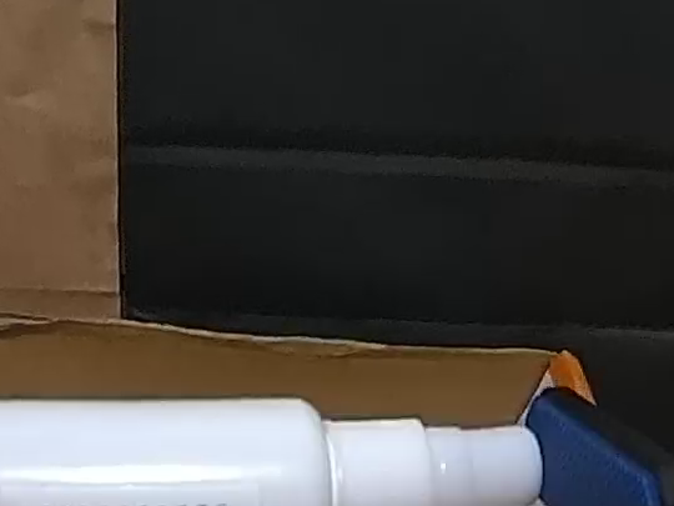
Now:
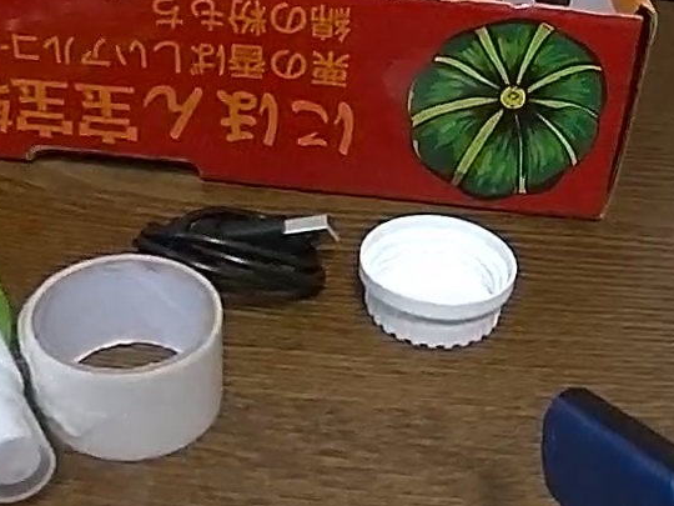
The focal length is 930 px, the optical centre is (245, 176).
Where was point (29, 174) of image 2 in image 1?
out of view
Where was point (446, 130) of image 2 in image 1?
out of view
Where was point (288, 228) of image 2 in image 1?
out of view
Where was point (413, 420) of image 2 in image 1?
out of view
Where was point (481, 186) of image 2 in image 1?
out of view
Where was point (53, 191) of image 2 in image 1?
out of view
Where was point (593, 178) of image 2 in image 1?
out of view
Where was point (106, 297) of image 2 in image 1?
out of view
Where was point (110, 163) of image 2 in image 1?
out of view
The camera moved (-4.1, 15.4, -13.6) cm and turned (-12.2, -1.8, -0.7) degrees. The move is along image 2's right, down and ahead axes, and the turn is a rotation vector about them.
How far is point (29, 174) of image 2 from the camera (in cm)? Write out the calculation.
Match in image 1: out of view, so can't triangulate
Depth ≈ 31.2 cm
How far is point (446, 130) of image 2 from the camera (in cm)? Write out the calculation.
Match in image 1: out of view, so can't triangulate
Depth ≈ 28.2 cm
